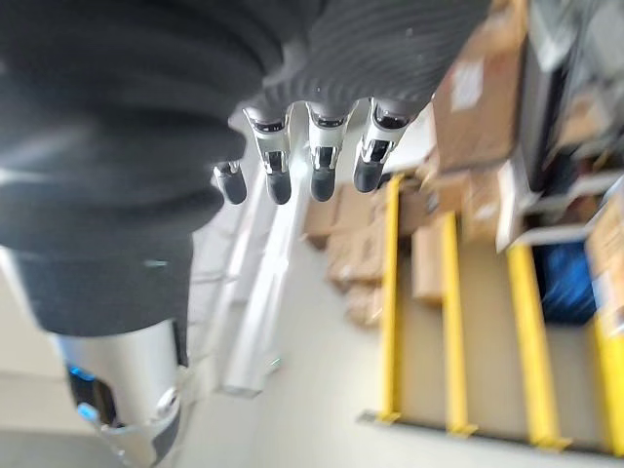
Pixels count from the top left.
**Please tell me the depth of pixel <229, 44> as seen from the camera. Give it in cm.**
5.4 cm

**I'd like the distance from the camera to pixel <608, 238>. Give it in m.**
1.098 m

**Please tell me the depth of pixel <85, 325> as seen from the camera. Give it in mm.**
101 mm

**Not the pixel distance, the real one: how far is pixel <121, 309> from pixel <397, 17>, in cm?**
12.4 cm

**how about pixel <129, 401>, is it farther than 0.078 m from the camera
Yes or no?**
Yes

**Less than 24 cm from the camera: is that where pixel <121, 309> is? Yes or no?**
Yes

